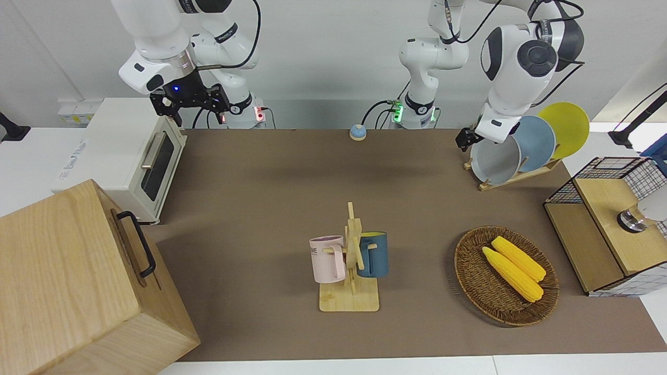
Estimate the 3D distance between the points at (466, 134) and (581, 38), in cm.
28.4
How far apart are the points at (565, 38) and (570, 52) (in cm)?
3.0
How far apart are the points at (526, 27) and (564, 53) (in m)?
0.092
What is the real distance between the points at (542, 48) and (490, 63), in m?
0.097
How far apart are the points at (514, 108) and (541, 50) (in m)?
0.120
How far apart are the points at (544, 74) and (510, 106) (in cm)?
9.4
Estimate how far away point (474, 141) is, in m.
0.835
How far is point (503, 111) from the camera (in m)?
0.682
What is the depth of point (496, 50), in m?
0.646
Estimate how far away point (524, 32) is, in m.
0.629
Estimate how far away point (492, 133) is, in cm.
70.2
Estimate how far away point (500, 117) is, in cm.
69.9
